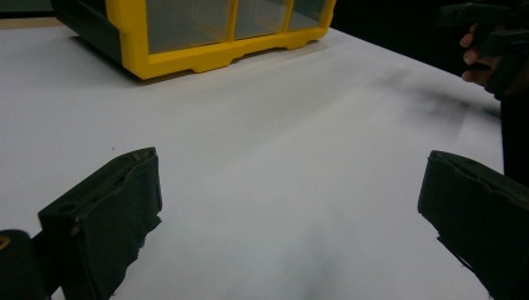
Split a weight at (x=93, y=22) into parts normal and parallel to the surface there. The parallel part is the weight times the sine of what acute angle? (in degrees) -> 88
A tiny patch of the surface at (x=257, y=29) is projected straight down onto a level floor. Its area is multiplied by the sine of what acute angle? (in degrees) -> 0
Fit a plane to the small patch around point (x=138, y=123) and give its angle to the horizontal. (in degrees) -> 0
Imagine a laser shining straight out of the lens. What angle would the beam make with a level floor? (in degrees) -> 38
